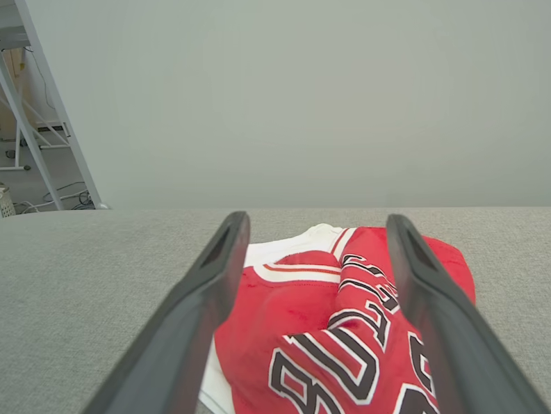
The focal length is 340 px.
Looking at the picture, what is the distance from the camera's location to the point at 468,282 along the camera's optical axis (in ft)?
0.934

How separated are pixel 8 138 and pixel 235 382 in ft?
9.832

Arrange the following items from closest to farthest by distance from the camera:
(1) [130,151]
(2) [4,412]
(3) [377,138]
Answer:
(2) [4,412] → (3) [377,138] → (1) [130,151]

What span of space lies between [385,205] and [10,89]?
147.3 centimetres

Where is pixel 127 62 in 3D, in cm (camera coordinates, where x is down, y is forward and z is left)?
(-29.3, 70.4, 30.0)

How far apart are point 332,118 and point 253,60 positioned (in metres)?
0.182

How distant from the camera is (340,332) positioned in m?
0.188

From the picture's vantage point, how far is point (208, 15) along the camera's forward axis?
0.613 metres

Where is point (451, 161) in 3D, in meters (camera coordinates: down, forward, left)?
(-0.087, 0.619, -0.335)

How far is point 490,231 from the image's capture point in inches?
14.77

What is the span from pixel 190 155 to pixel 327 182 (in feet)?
1.019

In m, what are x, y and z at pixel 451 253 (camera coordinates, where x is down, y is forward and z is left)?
(0.044, 0.306, -0.164)

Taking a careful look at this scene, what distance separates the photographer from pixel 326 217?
1.524ft

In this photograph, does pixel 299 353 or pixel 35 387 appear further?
pixel 35 387

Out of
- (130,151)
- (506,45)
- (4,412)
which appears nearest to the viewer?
(4,412)

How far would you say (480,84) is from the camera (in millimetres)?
542

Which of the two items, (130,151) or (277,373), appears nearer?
(277,373)

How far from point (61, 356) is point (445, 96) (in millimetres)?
632

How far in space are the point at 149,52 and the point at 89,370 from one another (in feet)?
1.951

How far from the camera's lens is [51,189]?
149.6 cm

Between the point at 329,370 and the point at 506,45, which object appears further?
the point at 506,45

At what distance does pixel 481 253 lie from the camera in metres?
0.339

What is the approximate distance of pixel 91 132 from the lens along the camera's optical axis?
81.8 centimetres
